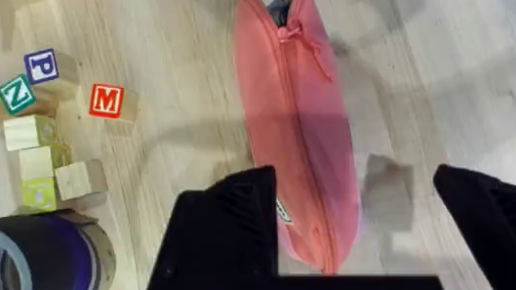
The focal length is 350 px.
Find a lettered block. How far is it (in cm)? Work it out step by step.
Location: (39, 117)
Edge pixels: (27, 116), (33, 148)
Size in the image = sqrt((33 - 27)^2 + (148 - 116)^2) = 33 px
Real size: about 2.9 cm
Distance = focal length * real size / size in the image = 350 * 2.9 / 33 = 30.8 cm
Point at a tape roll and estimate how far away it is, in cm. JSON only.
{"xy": [34, 265], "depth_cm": 25.4}
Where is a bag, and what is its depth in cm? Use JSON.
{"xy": [297, 128], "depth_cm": 24.8}
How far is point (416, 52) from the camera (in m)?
0.338
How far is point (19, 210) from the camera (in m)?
0.347
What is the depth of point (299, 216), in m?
0.249
